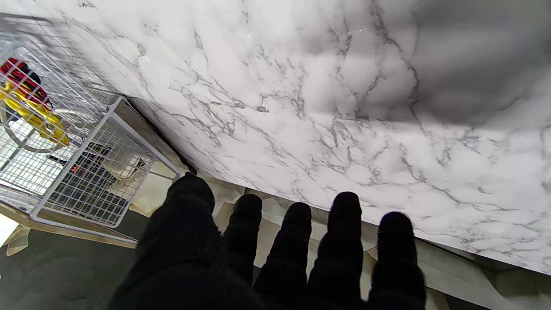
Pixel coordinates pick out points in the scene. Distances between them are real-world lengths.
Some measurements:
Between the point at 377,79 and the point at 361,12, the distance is 1.9 inches.
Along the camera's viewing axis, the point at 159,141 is 16.0 inches out.
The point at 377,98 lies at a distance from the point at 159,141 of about 14.1 inches.
